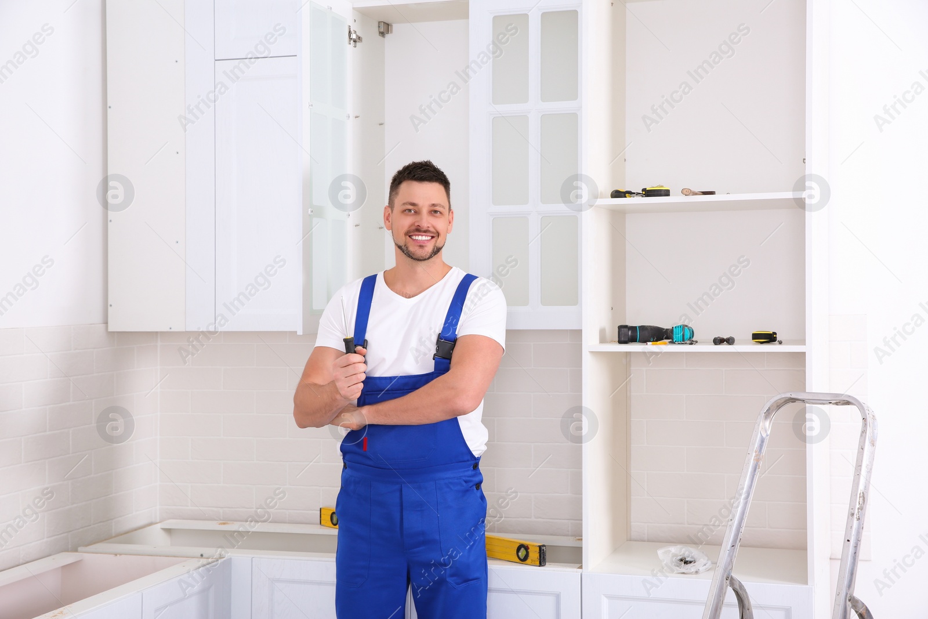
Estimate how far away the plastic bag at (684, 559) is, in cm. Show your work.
Opposite edges: (661, 561), (710, 561)
Real size ≈ 16.5 cm
Apparent size = 710 - 661 = 49 px
Focal length ≈ 810 px
Depth = focal length · real size / apparent size = 810 · 16.5 / 49 = 272.8 cm
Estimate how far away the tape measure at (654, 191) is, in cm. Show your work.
Opposite edges: (641, 191), (670, 190)
Real size ≈ 9.6 cm
Apparent size = √((670 - 641)² + (191 - 190)²) = 29 px
Depth = focal length · real size / apparent size = 810 · 9.6 / 29 = 268.1 cm
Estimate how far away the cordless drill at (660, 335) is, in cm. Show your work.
Opposite edges: (617, 334), (694, 334)
Real size ≈ 25.9 cm
Apparent size = 694 - 617 = 77 px
Depth = focal length · real size / apparent size = 810 · 25.9 / 77 = 272.5 cm
